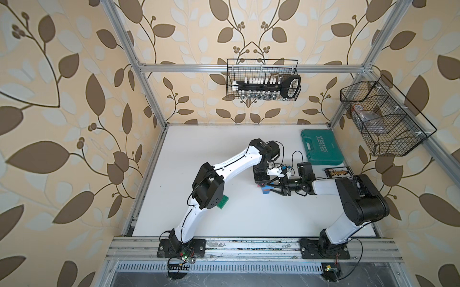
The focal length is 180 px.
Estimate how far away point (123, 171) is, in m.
0.847
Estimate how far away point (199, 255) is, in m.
0.737
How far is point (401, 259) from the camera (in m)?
0.741
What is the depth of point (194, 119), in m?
1.243
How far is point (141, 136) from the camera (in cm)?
102.0
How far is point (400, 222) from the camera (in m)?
0.746
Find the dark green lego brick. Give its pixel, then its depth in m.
(224, 199), 0.882 m
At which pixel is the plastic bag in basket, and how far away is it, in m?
(372, 122), 0.710 m
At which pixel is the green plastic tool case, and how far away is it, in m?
(322, 147), 1.036 m
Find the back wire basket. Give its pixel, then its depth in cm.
(237, 69), 92.6 cm
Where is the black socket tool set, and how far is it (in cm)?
(284, 86), 84.8 cm
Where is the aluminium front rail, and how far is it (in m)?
(117, 249), 0.765 m
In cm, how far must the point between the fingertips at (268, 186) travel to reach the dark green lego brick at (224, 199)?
23.0
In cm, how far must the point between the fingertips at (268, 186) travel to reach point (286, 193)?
9.3
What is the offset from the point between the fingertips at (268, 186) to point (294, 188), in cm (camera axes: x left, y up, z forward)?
-10.8, 0.8, -6.7
